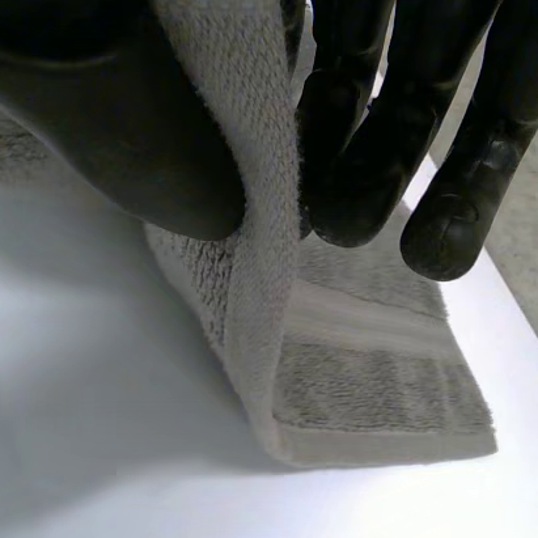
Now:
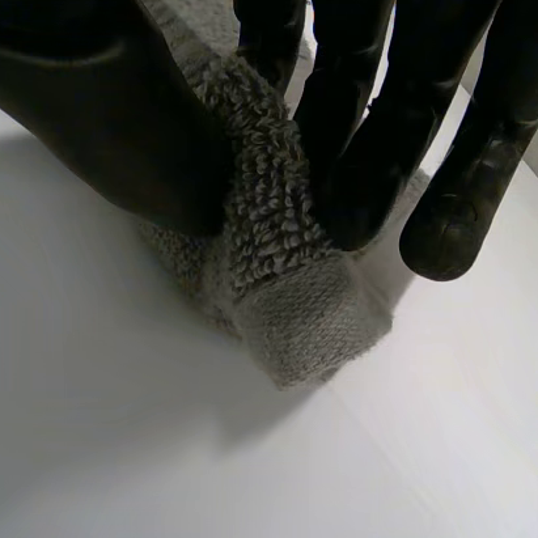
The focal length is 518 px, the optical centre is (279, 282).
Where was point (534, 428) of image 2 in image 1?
out of view
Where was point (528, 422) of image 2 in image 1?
out of view
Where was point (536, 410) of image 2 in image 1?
out of view
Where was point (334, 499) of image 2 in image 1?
out of view
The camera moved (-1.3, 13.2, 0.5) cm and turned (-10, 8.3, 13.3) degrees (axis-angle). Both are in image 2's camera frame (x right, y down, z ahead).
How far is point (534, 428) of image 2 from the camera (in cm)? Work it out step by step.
Same point in image 1: out of view, so can't triangulate
Depth by eye ≈ 21.4 cm
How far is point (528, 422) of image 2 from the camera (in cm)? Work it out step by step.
Same point in image 1: out of view, so can't triangulate
Depth by eye ≈ 21.2 cm
